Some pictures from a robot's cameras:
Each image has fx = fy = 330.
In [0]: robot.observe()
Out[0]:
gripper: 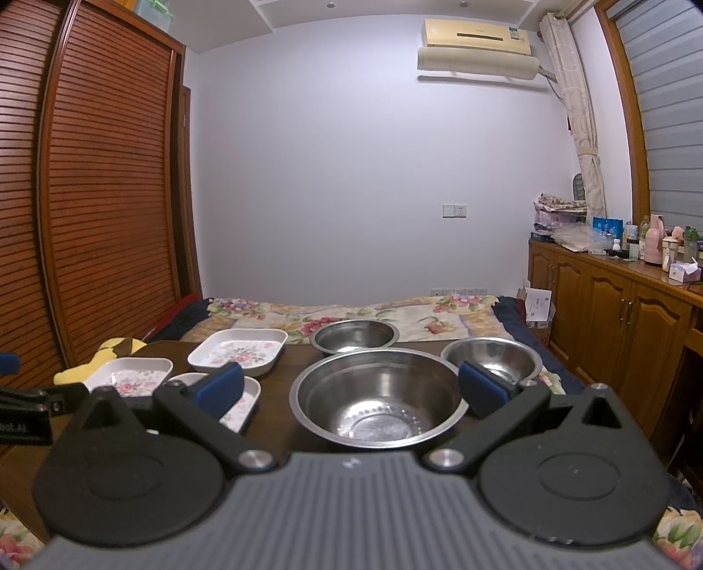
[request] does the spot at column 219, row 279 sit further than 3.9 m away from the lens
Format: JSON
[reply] {"value": false}
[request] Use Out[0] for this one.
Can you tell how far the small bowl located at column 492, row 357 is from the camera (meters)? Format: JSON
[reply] {"value_m": 0.42}
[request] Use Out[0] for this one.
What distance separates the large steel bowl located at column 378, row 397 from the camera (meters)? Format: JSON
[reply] {"value_m": 0.37}
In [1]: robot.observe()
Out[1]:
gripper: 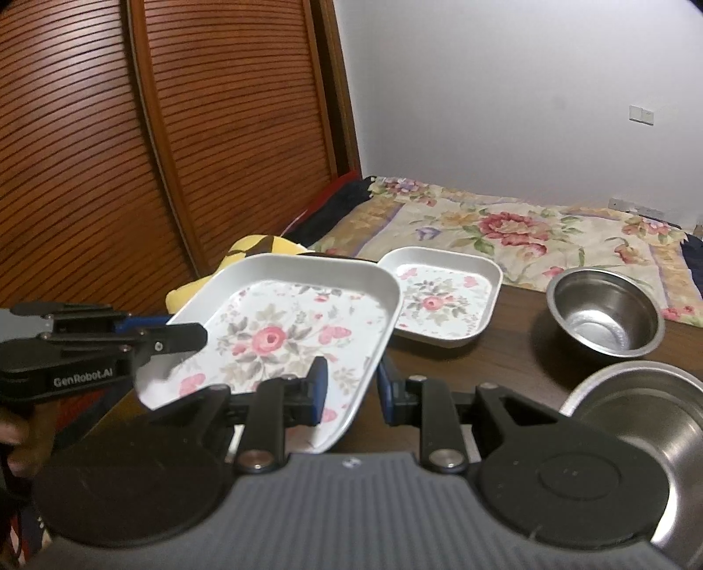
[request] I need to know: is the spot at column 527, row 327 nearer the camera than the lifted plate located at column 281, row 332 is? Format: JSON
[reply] {"value": false}
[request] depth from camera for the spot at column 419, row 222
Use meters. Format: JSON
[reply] {"value_m": 1.13}
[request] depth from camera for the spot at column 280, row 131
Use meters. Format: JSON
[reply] {"value_m": 1.01}
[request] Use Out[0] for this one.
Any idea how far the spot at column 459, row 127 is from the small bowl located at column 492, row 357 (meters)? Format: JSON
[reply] {"value_m": 2.11}
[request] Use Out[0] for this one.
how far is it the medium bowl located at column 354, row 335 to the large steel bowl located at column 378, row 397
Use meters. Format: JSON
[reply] {"value_m": 0.16}
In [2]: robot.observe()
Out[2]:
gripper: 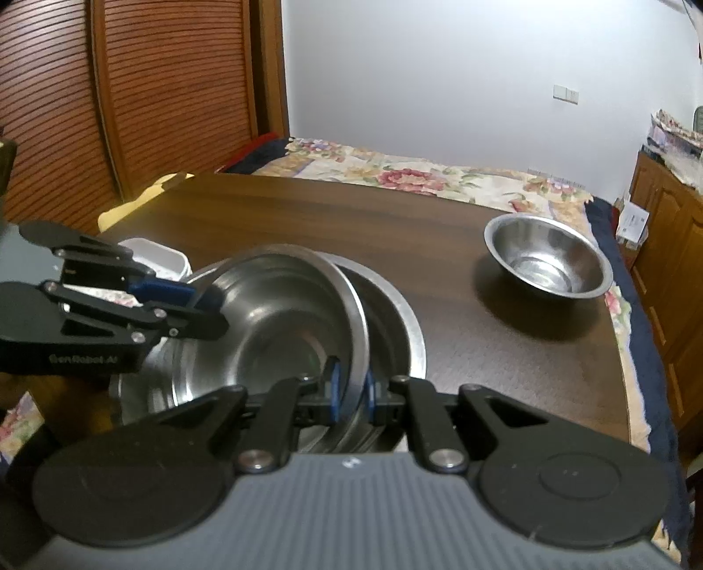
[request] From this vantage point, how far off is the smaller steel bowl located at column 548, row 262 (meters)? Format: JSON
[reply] {"value_m": 0.30}
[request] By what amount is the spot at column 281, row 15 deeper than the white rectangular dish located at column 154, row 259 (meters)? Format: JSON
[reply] {"value_m": 1.43}
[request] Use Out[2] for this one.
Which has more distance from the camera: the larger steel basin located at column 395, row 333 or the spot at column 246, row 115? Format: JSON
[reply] {"value": "spot at column 246, row 115"}
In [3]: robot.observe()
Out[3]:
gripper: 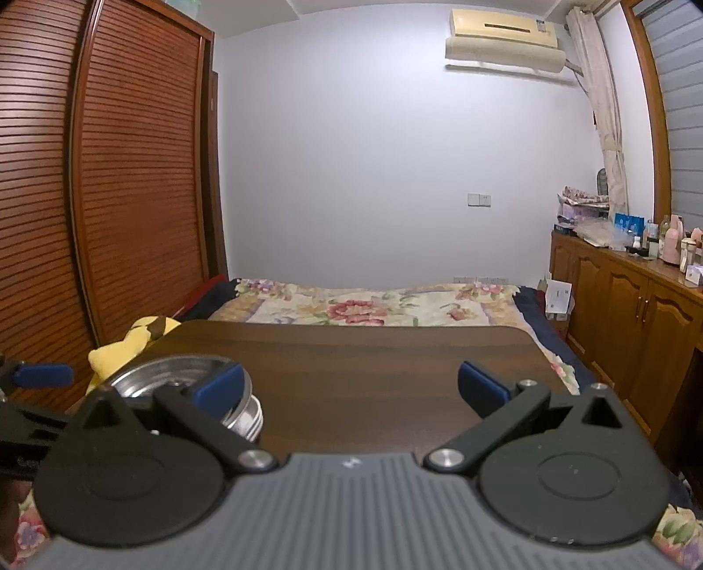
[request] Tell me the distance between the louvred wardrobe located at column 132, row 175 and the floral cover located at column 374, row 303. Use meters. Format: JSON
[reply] {"value_m": 1.15}
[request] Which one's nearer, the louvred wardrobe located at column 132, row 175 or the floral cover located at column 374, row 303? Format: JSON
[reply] {"value": "louvred wardrobe"}
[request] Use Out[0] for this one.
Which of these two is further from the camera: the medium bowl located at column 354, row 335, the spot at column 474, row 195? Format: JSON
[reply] {"value": "spot at column 474, row 195"}
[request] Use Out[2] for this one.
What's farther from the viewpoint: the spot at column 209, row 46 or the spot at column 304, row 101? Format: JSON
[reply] {"value": "spot at column 304, row 101"}
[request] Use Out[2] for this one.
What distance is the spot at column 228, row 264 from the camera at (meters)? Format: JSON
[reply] {"value_m": 0.17}
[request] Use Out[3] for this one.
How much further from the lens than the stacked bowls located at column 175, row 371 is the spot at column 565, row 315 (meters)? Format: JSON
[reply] {"value_m": 1.45}
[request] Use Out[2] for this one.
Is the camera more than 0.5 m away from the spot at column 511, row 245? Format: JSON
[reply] {"value": false}
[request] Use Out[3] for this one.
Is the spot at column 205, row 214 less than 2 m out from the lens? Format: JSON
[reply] {"value": true}
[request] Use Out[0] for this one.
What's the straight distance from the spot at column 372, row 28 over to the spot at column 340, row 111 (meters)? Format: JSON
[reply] {"value_m": 0.77}
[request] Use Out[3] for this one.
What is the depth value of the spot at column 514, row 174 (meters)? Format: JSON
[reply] {"value_m": 2.04}
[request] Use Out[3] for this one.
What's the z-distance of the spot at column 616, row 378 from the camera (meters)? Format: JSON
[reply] {"value_m": 1.18}
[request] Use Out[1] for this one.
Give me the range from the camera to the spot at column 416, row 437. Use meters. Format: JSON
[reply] {"value_m": 0.22}
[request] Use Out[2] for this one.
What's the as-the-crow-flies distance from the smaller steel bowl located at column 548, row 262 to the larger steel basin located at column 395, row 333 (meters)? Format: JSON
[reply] {"value_m": 0.24}
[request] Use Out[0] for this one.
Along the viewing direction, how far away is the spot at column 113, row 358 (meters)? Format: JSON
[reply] {"value_m": 0.60}
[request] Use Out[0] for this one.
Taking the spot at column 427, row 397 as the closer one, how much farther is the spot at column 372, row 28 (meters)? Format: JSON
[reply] {"value_m": 1.55}
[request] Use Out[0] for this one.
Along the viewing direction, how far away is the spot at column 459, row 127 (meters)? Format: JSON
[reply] {"value_m": 2.03}
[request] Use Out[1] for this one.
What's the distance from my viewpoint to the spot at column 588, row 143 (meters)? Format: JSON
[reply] {"value_m": 1.41}
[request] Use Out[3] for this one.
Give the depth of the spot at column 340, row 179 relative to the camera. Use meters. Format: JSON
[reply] {"value_m": 2.25}
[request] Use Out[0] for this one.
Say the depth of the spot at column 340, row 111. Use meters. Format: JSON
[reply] {"value_m": 2.08}
